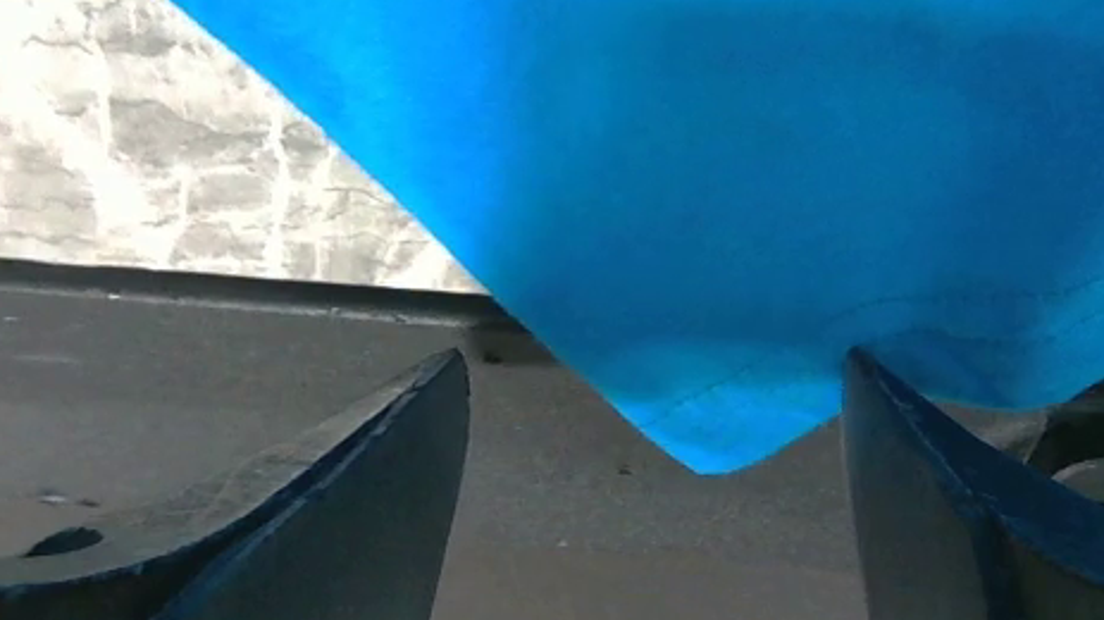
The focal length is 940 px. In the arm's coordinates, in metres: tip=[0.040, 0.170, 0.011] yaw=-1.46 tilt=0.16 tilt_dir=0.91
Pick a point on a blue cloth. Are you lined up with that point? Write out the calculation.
Blue cloth: pixel (943, 32)
Spot straight below the gripper: (651, 377)
Error right in the image ≈ 0.036 m
Error up in the image ≈ 0.061 m
Image right, in the arm's axes = (cos(yaw), sin(yaw)) = (cos(-1.46), sin(-1.46)) = (0.111, -0.994)
Image up, in the arm's axes = (-sin(yaw), cos(yaw)) = (0.994, 0.111)
Move = error right × image right + error up × image up = 0.036 × (0.111, -0.994) + 0.061 × (0.994, 0.111) = (0.065, -0.029) m
Target = tip + move = (0.040, 0.170) + (0.065, -0.029) = (0.105, 0.141) m
Distance to move = √(0.065² + (-0.029)²) = 0.071 m
Lined up (within 0.02 m)? 0.071 ≥ 0.02, so no
